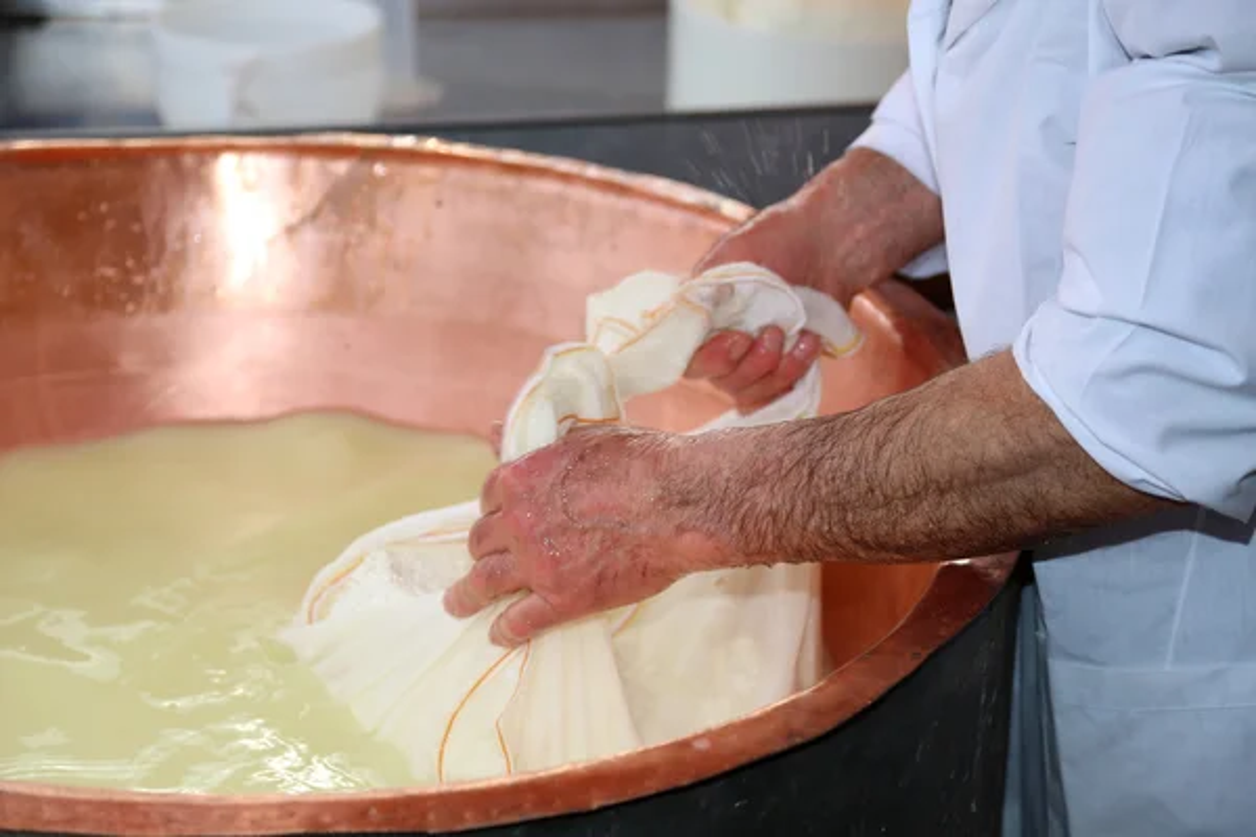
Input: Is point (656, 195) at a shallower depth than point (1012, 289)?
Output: no
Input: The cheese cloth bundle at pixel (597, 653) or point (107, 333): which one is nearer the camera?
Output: the cheese cloth bundle at pixel (597, 653)
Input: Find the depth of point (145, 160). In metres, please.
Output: about 1.45 meters
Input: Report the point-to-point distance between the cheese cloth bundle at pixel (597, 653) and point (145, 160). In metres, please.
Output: about 0.49 meters
